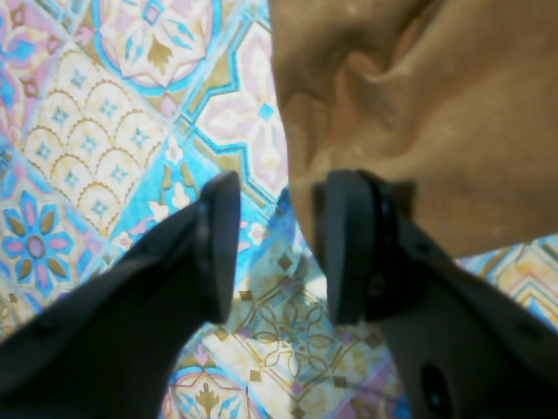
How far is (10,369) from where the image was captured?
0.171ft

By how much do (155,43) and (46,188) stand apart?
5.16 inches

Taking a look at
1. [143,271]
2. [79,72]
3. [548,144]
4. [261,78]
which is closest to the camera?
[143,271]

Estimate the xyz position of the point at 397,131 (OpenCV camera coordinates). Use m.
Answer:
(0.049, -0.032, 0.146)

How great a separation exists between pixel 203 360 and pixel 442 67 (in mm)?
215

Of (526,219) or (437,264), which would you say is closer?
(437,264)

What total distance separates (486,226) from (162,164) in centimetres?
18.2

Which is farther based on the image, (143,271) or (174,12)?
(174,12)

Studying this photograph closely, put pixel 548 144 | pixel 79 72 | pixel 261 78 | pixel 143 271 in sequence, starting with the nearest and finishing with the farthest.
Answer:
1. pixel 143 271
2. pixel 548 144
3. pixel 261 78
4. pixel 79 72

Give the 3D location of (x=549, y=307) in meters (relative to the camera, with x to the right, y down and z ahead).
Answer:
(0.131, 0.048, 0.165)

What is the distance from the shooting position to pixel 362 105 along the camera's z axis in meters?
0.15

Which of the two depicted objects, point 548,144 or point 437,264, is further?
point 548,144

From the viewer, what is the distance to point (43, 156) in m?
0.26

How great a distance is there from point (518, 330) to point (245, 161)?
0.17 metres

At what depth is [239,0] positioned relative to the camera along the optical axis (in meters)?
0.20

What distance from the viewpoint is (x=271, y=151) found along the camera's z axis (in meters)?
0.20

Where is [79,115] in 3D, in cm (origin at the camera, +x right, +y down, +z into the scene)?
(-13.1, -6.2, 24.1)

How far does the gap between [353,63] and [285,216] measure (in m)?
0.09

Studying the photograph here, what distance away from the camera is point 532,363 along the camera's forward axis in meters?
0.05

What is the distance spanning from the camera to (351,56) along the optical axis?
5.74 inches

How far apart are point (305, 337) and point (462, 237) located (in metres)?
0.11

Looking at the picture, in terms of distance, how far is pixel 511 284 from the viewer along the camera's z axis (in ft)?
0.56

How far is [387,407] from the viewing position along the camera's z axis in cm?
19.8
